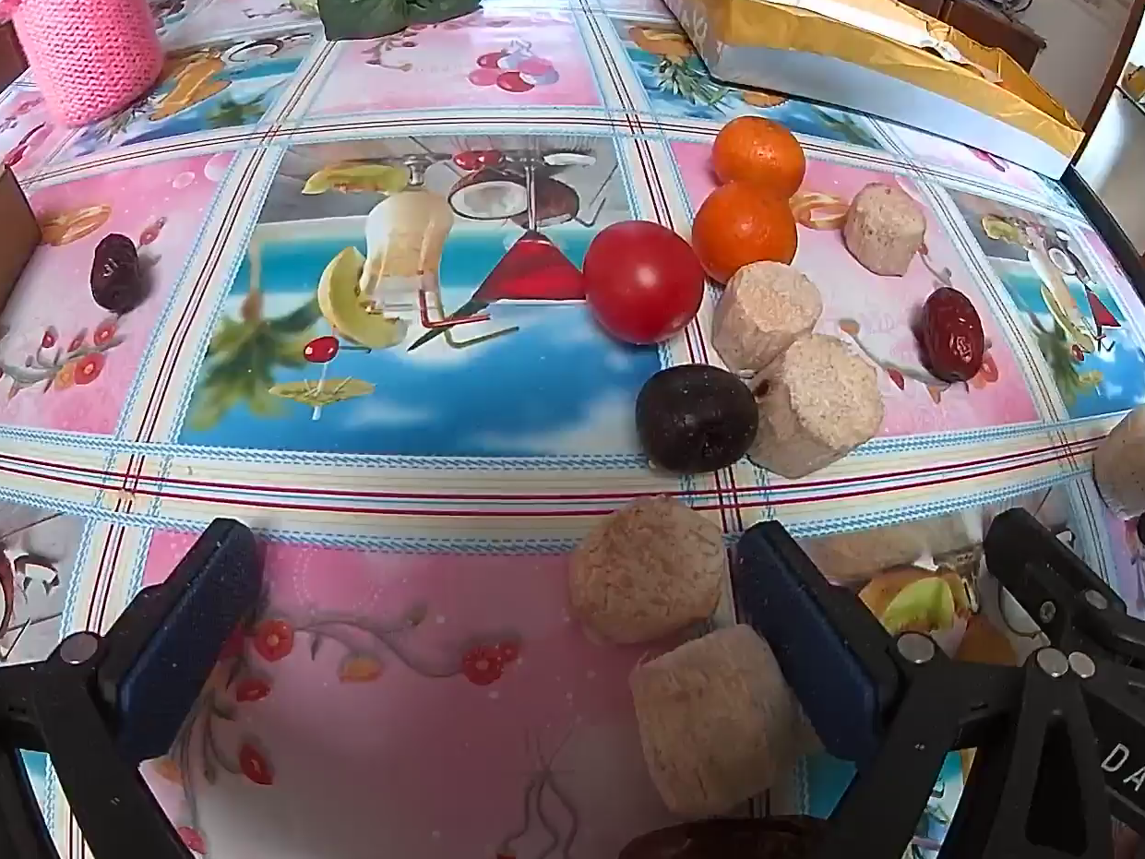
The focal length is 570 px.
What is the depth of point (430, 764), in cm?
8.6
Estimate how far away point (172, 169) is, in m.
0.198
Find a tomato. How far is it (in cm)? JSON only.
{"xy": [645, 280], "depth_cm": 12.9}
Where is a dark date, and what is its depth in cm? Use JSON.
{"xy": [116, 271], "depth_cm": 14.5}
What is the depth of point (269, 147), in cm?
20.2
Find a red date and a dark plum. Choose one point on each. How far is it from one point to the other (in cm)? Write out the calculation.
Red date: pixel (954, 322), depth ≈ 13.0 cm
Dark plum: pixel (696, 419), depth ≈ 11.1 cm
Gap across the image ≈ 10.0 cm
Depth gap = 13.0 − 11.1 = 1.9 cm
Total distance = √(gap across the image² + depth gap²) = √(10.0² + 1.9²) = 10.2 cm
